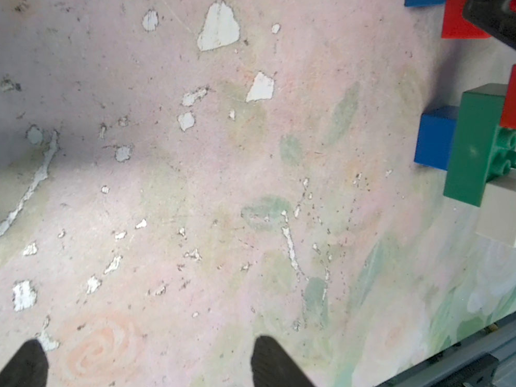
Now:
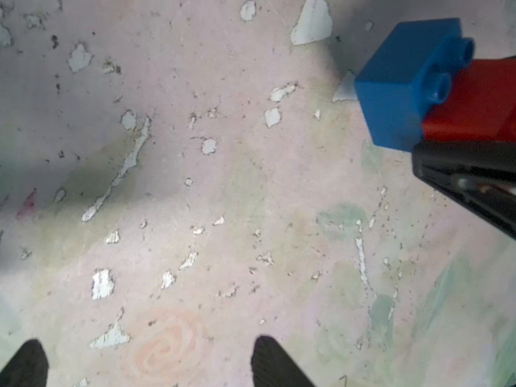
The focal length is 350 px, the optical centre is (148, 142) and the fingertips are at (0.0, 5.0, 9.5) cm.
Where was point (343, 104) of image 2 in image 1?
[257, 103]
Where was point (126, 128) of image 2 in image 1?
[32, 142]
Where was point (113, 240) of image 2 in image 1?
[31, 252]
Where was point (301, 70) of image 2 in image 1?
[211, 74]
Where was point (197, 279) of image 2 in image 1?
[124, 281]
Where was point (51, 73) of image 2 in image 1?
out of view
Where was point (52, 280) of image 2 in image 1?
out of view
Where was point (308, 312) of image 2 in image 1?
[241, 301]
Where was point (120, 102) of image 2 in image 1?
[23, 117]
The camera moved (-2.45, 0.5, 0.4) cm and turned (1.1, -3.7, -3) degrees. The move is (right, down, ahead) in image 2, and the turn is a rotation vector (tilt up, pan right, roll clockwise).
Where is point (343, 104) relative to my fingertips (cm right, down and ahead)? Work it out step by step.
Same point in image 1: (257, 103)
Lens distortion: small
Without the rotation = (257, 103) rotated by (-1.1, 3.7, 3) degrees = (284, 115)
Shift in x = 284 - 343 = -59 px
Pixels from centre = 284 - 148 = 136 px
Depth = (focal length * move right - pixels from centre * move ahead) / shift = (350 * (-2.45) - 136 * 0.4) / (-59) = (-857.5 - 54.4) / (-59) = -911.9 / (-59) = 15.5 cm
Right of the camera = (x - centre x) * depth / focal length = (343 - 148) * 15.5 / 350 = 8.6 cm
Down from the camera = (y - centre y) * depth / focal length = (104 - 142) * 15.5 / 350 = -1.7 cm
Offset = (right, down, depth) - fingertips = (8.6, -1.7, 15.5) - (0.0, 5.0, 9.5) = (8.6, -6.7, 6.0) cm
Between the fingers? no
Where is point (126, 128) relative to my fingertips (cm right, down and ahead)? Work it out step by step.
Same point in image 1: (32, 142)
Lens distortion: small
Without the rotation = (32, 142) rotated by (-1.1, 3.7, 3) degrees = (57, 143)
Shift in x = 57 - 126 = -69 px
Pixels from centre = 57 - 148 = -91 px
Depth = (focal length * move right - pixels from centre * move ahead) / shift = (350 * (-2.45) - (-91) * 0.4) / (-69) = (-857.5 - (-36.4)) / (-69) = -821.1 / (-69) = 11.9 cm
Right of the camera = (x - centre x) * depth / focal length = (126 - 148) * 11.9 / 350 = -0.7 cm
Down from the camera = (y - centre y) * depth / focal length = (128 - 142) * 11.9 / 350 = -0.5 cm
Offset = (right, down, depth) - fingertips = (-0.7, -0.5, 11.9) - (0.0, 5.0, 9.5) = (-0.7, -5.5, 2.4) cm
Between the fingers? no
